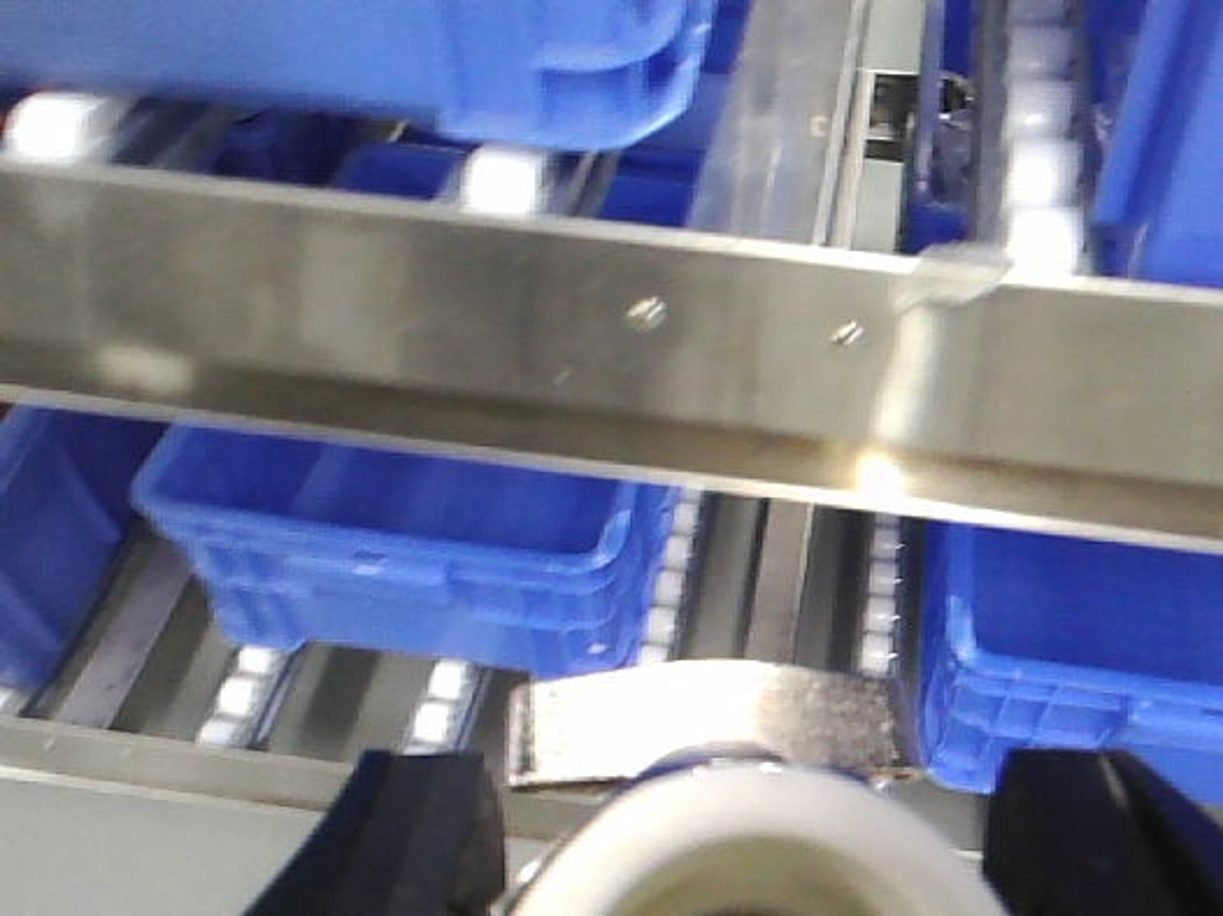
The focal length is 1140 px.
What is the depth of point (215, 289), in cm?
34.2
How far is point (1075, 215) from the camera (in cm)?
35.4
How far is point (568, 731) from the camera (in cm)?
15.8
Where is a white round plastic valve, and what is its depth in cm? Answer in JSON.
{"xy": [714, 882], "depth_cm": 9.6}
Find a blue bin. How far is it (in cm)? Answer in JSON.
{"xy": [317, 540], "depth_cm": 76.8}
